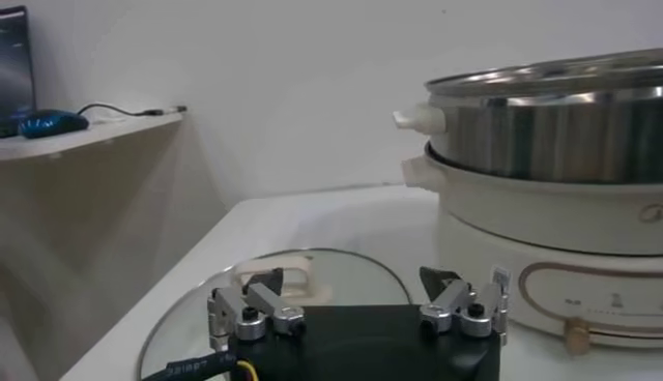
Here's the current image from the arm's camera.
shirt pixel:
can't see any shirt
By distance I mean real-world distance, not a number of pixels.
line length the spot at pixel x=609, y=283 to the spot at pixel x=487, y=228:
0.092 meters
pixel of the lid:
x=342, y=272
